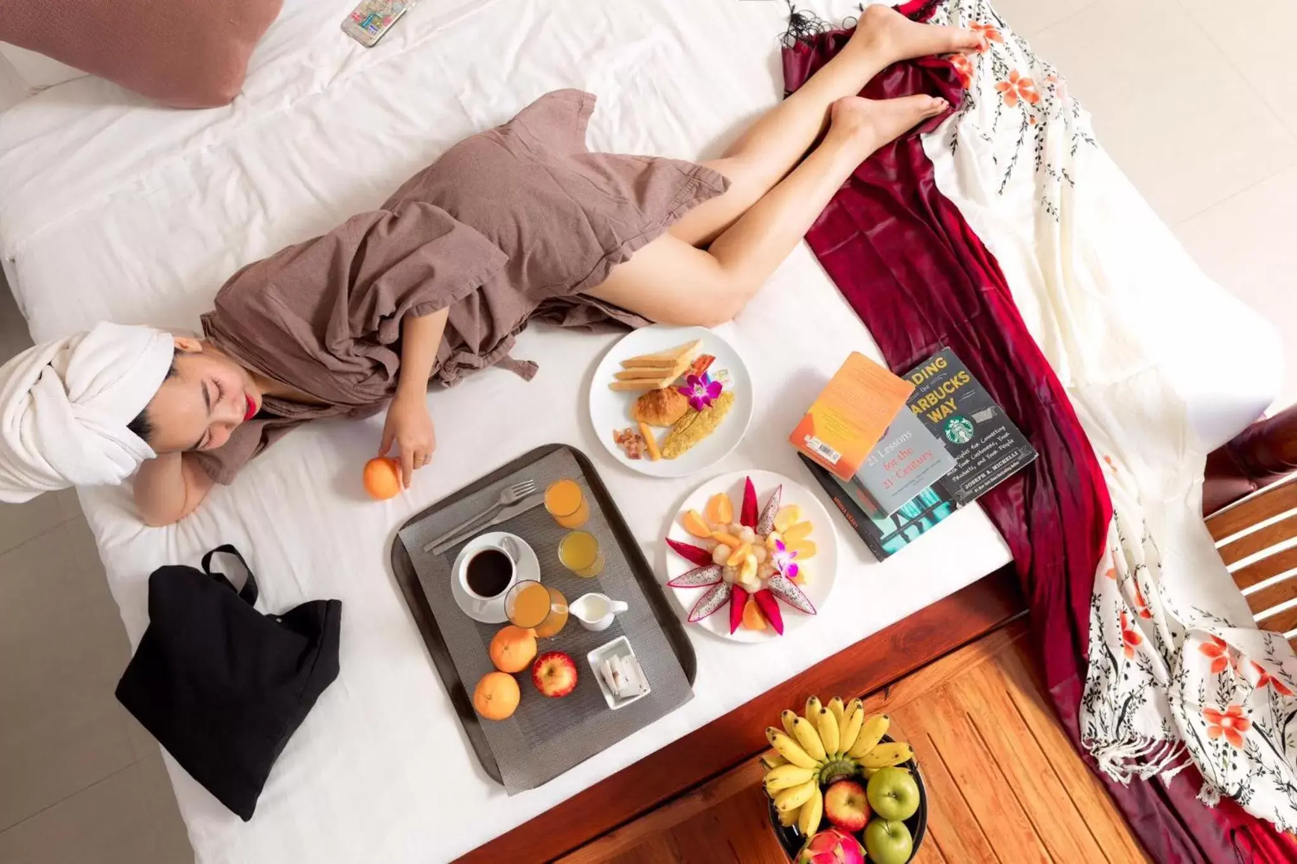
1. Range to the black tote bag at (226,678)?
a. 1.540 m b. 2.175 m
a.
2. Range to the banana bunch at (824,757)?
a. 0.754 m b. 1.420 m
b.
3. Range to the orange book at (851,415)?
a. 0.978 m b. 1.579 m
b.
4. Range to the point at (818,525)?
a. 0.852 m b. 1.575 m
b.
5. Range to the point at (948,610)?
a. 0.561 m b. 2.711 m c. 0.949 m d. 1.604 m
d.
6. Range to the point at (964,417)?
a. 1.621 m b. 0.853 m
a.
